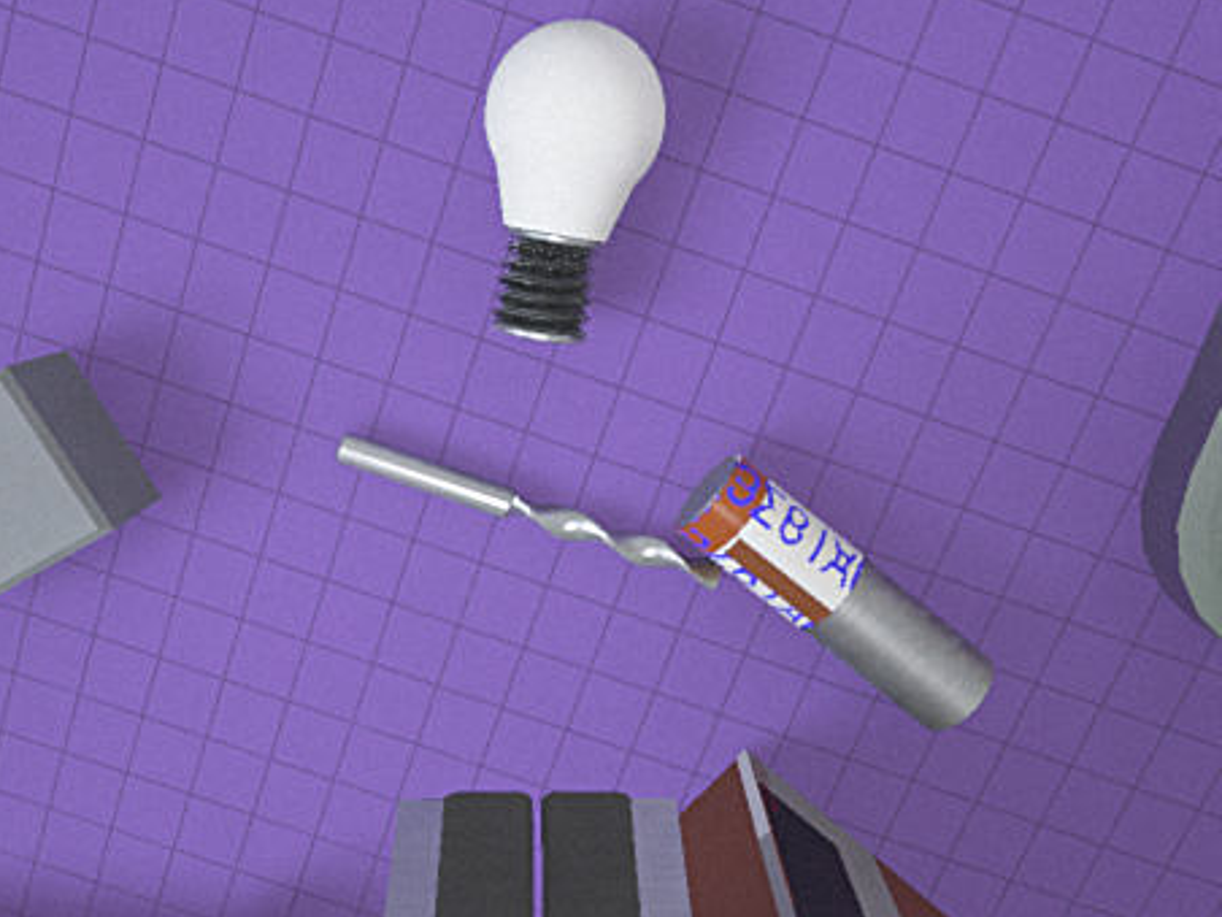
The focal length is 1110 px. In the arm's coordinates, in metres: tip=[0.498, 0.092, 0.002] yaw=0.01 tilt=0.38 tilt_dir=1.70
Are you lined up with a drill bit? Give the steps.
Drill bit: pixel (512, 504)
Going straight down, the gripper lands at: (552, 652)
Gap right in the picture ≈ -0.006 m
Gap up in the picture ≈ 0.026 m
Picture right, in the arm's axes = (cos(yaw), sin(yaw)) = (cos(0.01), sin(0.01)) = (1.000, 0.010)
Picture up, in the arm's axes = (-sin(yaw), cos(yaw)) = (-0.010, 1.000)
Move = gap right · picture right + gap up · picture up = -0.006 · (1.000, 0.010) + 0.026 · (-0.010, 1.000) = (-0.006, 0.026) m
Goal = tip + move = (0.498, 0.092) + (-0.006, 0.026) = (0.492, 0.118) m
Length of the move = √((-0.006)² + 0.026²) = 0.027 m
Lined up (within 0.02 m)? 0.027 ≥ 0.02, so no
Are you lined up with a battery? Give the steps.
Battery: pixel (834, 593)
Going straight down, the gripper lands at: (552, 652)
Gap right in the picture ≈ 0.041 m
Gap up in the picture ≈ 0.016 m
Picture right, in the arm's axes = (cos(yaw), sin(yaw)) = (cos(0.01), sin(0.01)) = (1.000, 0.010)
Picture up, in the arm's axes = (-sin(yaw), cos(yaw)) = (-0.010, 1.000)
Move = gap right · picture right + gap up · picture up = 0.041 · (1.000, 0.010) + 0.016 · (-0.010, 1.000) = (0.041, 0.016) m
Goal = tip + move = (0.498, 0.092) + (0.041, 0.016) = (0.539, 0.108) m
Length of the move = √(0.041² + 0.016²) = 0.044 m
Lined up (within 0.02 m)? 0.044 ≥ 0.02, so no
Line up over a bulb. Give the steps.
Bulb: pixel (566, 163)
Going straight down, the gripper lands at: (552, 652)
Gap right in the picture ≈ 0.003 m
Gap up in the picture ≈ 0.074 m
Picture right, in the arm's axes = (cos(yaw), sin(yaw)) = (cos(0.01), sin(0.01)) = (1.000, 0.010)
Picture up, in the arm's axes = (-sin(yaw), cos(yaw)) = (-0.010, 1.000)
Move = gap right · picture right + gap up · picture up = 0.003 · (1.000, 0.010) + 0.074 · (-0.010, 1.000) = (0.002, 0.074) m
Goal = tip + move = (0.498, 0.092) + (0.002, 0.074) = (0.500, 0.166) m
Length of the move = √(0.002² + 0.074²) = 0.074 m
Already lined up (within 0.02 m)? 0.074 ≥ 0.02, so no
